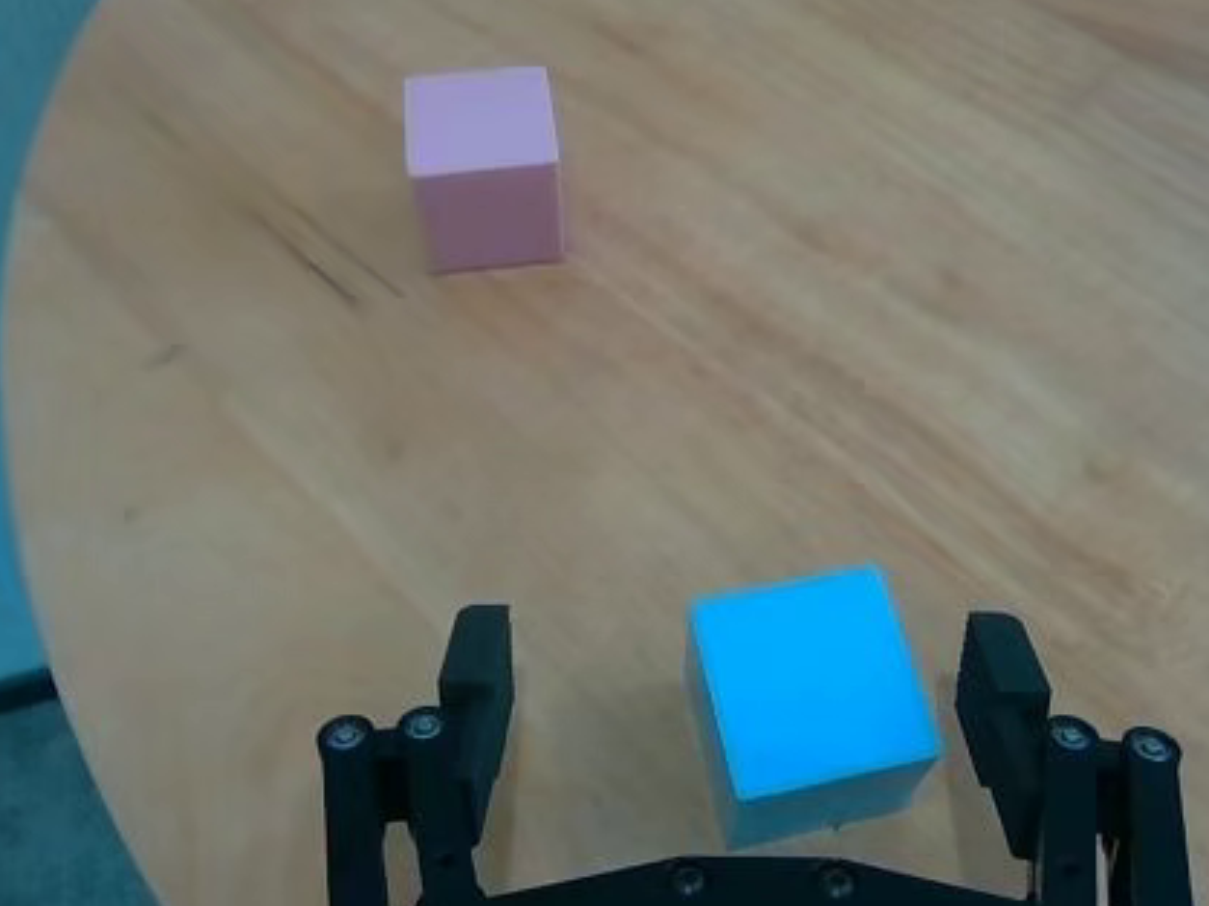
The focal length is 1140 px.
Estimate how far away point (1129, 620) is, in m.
0.204
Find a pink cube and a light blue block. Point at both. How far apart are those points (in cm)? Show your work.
Pink cube: at (478, 125), depth ≈ 23.3 cm
Light blue block: at (817, 727), depth ≈ 15.9 cm
Gap in the image plane ≈ 11.6 cm
Depth gap = 23.3 − 15.9 = 7.4 cm
Distance = √(gap in the image plane² + depth gap²) = √(11.6² + 7.4²) = 13.8 cm
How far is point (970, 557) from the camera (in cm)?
21.1
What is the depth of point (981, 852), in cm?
18.0
